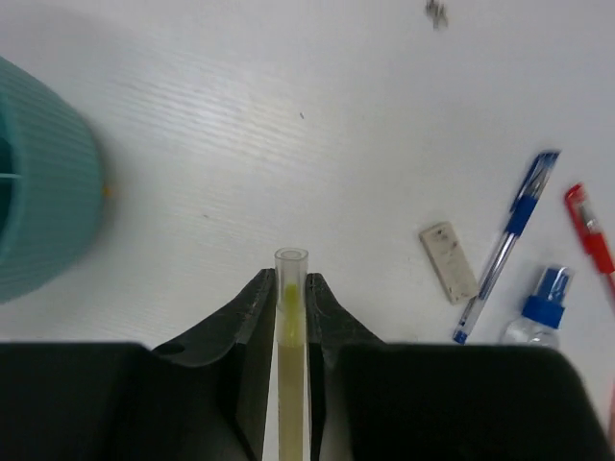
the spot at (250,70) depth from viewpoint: 25 centimeters
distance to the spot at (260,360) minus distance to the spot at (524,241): -16 centimeters
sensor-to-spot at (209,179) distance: 25 centimeters
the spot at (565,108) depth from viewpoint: 26 centimeters
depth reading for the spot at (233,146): 25 centimeters
